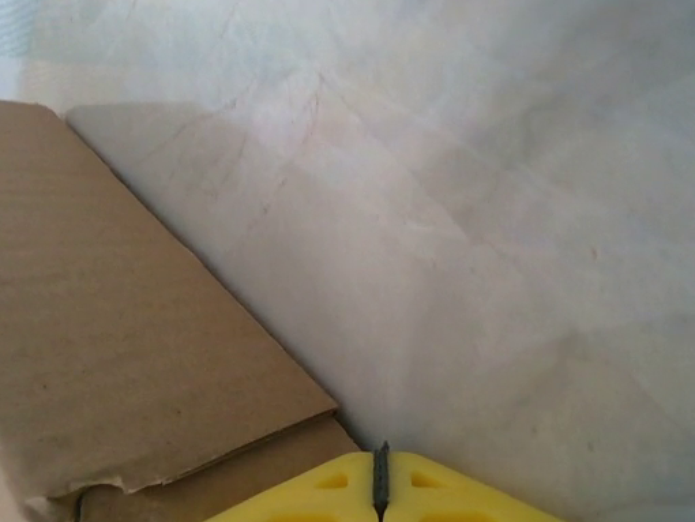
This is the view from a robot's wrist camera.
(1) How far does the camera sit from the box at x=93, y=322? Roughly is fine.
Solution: 10 cm
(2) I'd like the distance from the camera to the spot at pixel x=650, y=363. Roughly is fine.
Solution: 6 cm
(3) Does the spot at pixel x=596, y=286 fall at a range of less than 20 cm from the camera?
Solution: Yes
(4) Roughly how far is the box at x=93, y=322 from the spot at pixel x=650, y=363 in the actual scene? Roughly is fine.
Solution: 9 cm
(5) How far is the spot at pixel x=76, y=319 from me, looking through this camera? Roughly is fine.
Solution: 10 cm
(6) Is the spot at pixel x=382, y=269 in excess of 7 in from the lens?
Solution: No
